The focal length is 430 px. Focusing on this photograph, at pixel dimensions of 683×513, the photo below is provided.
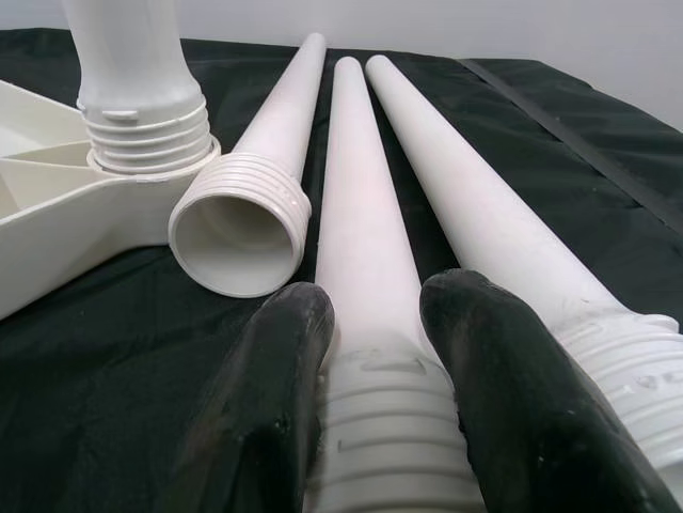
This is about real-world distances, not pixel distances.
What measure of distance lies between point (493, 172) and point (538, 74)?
34.9 centimetres

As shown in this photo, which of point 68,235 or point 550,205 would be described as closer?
point 68,235

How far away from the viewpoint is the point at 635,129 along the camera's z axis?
353 mm

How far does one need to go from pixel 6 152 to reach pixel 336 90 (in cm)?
22.4

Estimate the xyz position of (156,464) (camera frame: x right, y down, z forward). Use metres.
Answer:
(-0.052, 0.060, 0.120)

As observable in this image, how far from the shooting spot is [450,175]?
213 mm

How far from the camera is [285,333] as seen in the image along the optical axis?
0.070 metres

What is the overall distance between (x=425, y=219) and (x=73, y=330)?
0.172 metres

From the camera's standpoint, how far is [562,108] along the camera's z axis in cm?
39.8

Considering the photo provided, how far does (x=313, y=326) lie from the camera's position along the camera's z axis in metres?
0.079

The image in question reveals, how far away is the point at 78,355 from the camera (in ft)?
0.485

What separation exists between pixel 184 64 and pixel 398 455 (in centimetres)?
16.9

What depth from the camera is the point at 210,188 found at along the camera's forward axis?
14.7cm

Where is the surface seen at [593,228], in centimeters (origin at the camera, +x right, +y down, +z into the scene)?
(14.0, -1.4, 23.9)

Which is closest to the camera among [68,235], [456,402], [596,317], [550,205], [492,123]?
[456,402]

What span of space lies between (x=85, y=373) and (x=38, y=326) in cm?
3.3

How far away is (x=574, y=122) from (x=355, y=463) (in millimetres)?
381

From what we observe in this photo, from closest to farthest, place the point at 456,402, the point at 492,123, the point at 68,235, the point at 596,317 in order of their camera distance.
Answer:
the point at 456,402, the point at 596,317, the point at 68,235, the point at 492,123

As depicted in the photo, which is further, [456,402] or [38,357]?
[38,357]

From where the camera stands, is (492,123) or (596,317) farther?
(492,123)

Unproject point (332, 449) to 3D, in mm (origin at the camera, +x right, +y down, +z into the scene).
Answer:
(-2, 37, 80)

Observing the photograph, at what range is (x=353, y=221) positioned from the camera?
166 mm

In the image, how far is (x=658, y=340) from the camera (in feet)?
0.345
